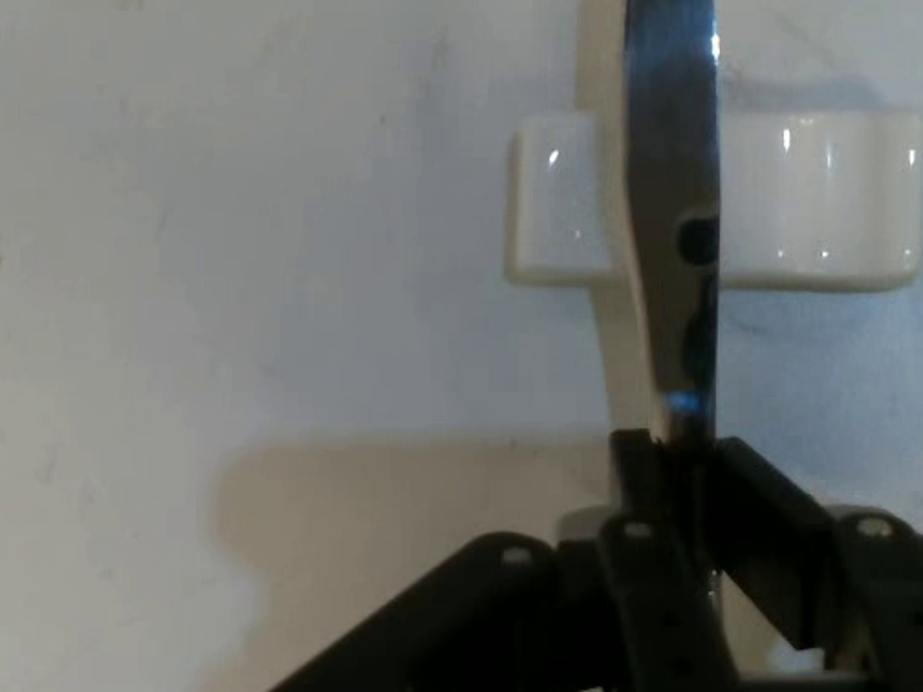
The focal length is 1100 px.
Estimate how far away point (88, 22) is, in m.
0.241
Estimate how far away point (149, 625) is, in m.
0.228
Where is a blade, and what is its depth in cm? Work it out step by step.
Position in the image: (669, 52)
Opposite edges: (627, 152), (718, 152)
Size in the image = 718 - 627 = 91 px
Physical size: about 1.3 cm
Depth = focal length * physical size / size in the image = 1100 * 1.3 / 91 = 15.7 cm
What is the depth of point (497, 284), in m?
0.224
